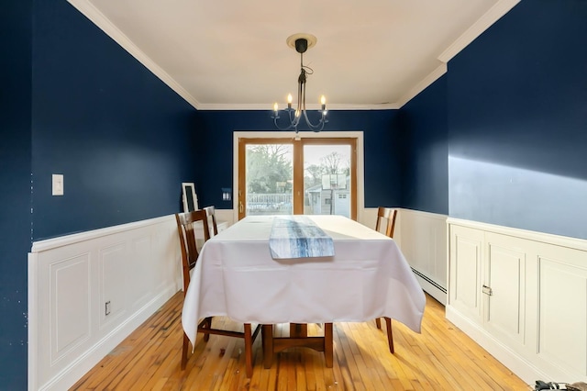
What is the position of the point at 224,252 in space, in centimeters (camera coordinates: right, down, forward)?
(-41, 34, 169)

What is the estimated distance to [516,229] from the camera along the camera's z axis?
6.15 feet

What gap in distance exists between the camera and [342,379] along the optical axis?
1797 millimetres

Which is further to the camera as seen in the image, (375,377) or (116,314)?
(116,314)

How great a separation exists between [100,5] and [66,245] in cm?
163

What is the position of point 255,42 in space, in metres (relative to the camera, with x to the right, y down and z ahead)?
(-0.33, -1.31, 2.43)

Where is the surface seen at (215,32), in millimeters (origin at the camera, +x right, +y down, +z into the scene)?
(-626, -1314, 2281)

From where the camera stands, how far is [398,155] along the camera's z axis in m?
4.26

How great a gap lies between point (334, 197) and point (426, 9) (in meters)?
2.72

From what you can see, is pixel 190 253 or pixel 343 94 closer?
pixel 190 253

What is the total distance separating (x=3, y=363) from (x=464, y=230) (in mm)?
3201

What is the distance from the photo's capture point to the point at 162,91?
3121mm

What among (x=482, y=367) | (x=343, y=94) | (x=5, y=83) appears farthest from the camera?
(x=343, y=94)

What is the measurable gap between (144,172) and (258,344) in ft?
6.16

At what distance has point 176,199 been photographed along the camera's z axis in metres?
3.50

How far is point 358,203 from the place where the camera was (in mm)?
4270

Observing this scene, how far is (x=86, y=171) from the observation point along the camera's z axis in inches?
76.9

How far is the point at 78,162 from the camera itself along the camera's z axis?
1.88 m

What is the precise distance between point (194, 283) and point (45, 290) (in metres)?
0.84

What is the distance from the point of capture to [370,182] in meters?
4.27

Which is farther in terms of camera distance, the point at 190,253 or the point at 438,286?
the point at 438,286

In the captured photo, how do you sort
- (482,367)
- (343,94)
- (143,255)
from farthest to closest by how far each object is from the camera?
1. (343,94)
2. (143,255)
3. (482,367)

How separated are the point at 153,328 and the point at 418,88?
3915 millimetres
